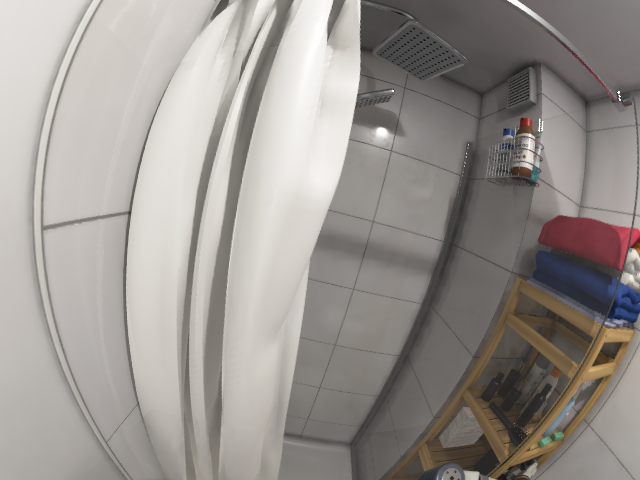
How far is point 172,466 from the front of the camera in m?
0.270

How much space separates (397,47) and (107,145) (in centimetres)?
70.2

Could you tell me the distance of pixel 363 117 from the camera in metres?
0.912

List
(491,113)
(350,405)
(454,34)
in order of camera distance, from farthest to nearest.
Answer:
1. (350,405)
2. (491,113)
3. (454,34)

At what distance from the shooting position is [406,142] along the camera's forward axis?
923mm

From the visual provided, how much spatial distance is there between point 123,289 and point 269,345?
7.67 inches

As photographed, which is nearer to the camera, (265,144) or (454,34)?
(265,144)

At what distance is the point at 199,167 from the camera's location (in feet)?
0.790

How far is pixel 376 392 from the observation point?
3.797 ft

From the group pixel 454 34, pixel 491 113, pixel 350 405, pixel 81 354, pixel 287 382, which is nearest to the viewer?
pixel 81 354

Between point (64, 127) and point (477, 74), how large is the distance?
1209 mm

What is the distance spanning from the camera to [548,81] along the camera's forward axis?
18.03 inches

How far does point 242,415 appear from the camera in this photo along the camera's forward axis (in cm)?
24.2

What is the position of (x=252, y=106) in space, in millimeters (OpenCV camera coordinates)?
(-73, -143, 234)

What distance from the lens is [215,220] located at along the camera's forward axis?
0.220m

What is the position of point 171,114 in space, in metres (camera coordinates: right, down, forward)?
(-0.150, -0.127, 0.198)

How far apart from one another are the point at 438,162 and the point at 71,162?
1.103 m

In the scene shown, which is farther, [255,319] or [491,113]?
[491,113]

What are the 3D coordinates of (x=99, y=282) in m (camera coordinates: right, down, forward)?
(-0.233, 0.045, 0.187)

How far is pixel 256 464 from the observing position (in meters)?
0.334

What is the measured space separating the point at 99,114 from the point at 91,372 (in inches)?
10.63

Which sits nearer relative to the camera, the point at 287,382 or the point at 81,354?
the point at 81,354

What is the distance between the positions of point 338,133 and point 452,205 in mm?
915
